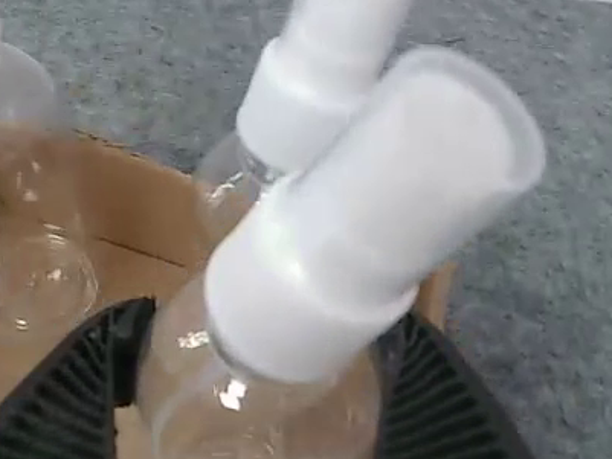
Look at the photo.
Prompt: Is the point at x=594, y=170 more than 24 inches from where the picture was taken?
Response: No

Prompt: Checking: how far is the point at x=551, y=327 from my camera right now?
Response: 12.0 inches

Prompt: For this image, is the point at x=541, y=61 less than 6 inches away from the camera?
Response: No

